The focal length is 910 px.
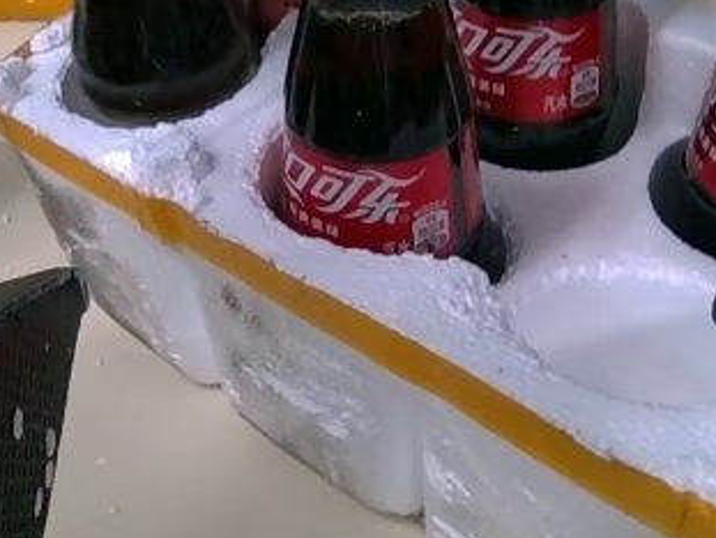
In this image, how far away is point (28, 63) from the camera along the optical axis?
0.920 ft

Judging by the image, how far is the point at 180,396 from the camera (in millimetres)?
310

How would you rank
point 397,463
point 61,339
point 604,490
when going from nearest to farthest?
1. point 61,339
2. point 604,490
3. point 397,463

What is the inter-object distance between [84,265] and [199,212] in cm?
9.8

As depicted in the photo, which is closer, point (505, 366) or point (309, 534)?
point (505, 366)

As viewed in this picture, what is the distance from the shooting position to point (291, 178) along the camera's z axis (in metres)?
0.225

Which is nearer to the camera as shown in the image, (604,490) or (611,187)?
(604,490)

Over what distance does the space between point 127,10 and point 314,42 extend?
0.070 m

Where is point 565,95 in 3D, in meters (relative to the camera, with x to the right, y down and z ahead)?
(0.059, -0.050, 0.265)

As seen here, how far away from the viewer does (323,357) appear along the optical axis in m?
0.222

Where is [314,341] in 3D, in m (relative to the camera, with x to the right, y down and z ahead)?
(-0.011, 0.017, 0.219)

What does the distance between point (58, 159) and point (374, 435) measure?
118mm

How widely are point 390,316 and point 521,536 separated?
0.204 ft

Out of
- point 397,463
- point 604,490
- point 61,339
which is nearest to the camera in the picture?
point 61,339

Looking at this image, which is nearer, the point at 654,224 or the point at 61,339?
the point at 61,339

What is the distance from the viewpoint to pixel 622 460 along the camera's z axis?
16.7cm

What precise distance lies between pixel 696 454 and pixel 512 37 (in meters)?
0.131

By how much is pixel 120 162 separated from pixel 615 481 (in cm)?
14.4

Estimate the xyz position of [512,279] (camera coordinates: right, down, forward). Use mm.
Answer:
(40, 3, 245)

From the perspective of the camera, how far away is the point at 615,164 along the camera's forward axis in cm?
27.3

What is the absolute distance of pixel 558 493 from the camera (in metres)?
0.188

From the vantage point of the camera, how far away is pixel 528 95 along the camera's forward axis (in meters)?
0.264

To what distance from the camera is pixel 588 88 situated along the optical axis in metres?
0.268
